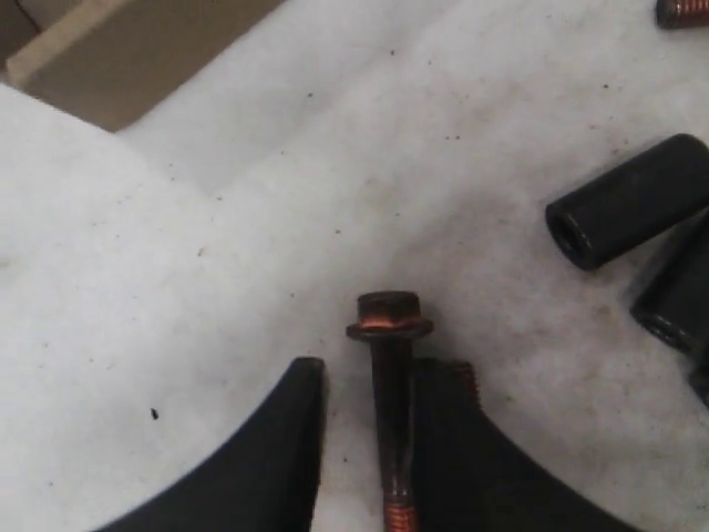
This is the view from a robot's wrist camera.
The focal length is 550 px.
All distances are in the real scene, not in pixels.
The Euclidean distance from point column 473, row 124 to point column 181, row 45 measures 7.1 cm.
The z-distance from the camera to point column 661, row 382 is 12.1 cm.
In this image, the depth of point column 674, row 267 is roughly 11.2 cm.
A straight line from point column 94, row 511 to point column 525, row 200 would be 12.6 cm long.
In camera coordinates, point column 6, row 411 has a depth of 13.6 cm.
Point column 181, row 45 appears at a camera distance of 12.9 cm.
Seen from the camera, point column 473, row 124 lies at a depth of 12.9 cm.
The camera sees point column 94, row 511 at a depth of 13.2 cm.
